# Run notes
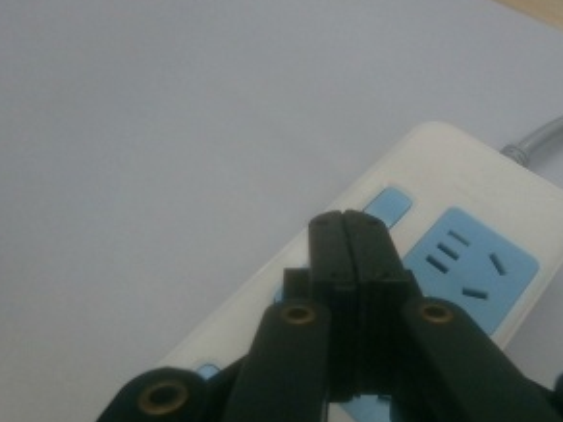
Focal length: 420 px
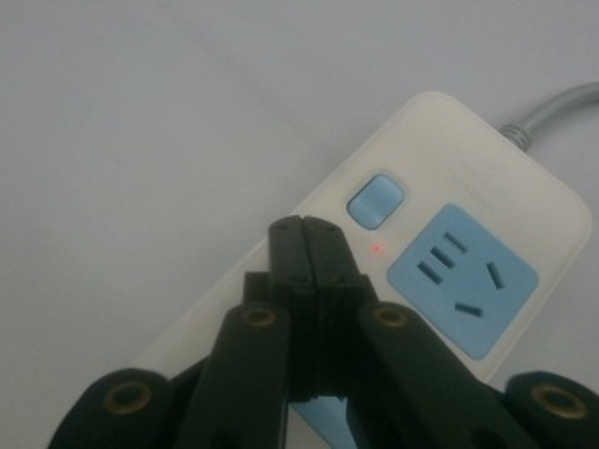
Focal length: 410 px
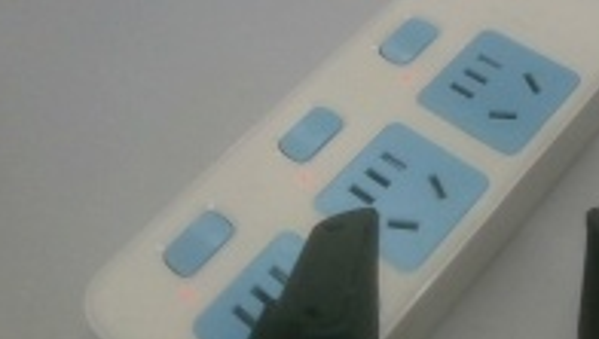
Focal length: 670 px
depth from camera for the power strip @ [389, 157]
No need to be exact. 7 inches.
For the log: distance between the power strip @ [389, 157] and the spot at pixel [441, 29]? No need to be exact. 2 inches.
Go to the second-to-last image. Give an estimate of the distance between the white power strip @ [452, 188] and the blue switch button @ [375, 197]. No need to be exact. 1 inch.
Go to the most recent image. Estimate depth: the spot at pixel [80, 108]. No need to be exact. 10 inches.
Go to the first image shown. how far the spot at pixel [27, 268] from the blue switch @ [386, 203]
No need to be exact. 6 inches.
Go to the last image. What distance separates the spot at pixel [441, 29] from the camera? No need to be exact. 8 inches.
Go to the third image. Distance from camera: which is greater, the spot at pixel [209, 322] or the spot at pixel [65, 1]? The spot at pixel [65, 1].
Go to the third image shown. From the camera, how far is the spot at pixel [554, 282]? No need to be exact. 7 inches.
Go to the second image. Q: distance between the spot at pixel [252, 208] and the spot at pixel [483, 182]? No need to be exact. 3 inches.
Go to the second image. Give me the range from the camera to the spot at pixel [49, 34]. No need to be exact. 6 inches.
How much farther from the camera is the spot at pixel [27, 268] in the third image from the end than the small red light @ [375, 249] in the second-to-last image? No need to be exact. 2 inches.
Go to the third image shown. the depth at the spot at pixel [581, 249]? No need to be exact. 7 inches.
